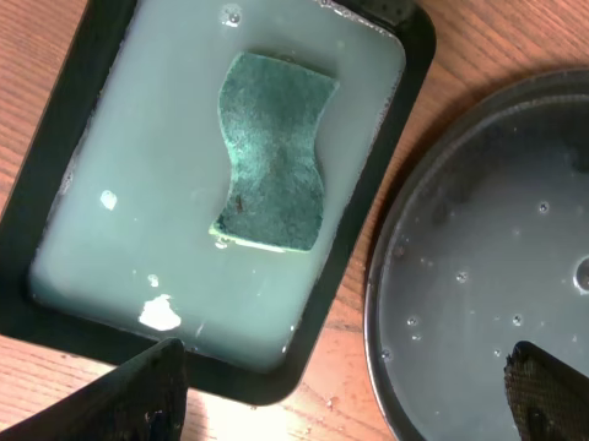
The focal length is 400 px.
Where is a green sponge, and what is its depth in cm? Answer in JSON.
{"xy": [274, 151], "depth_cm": 24.4}
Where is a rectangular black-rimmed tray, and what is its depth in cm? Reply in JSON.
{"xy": [66, 147], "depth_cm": 23.5}
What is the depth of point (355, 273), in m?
0.295
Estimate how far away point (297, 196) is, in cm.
25.0
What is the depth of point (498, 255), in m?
0.313
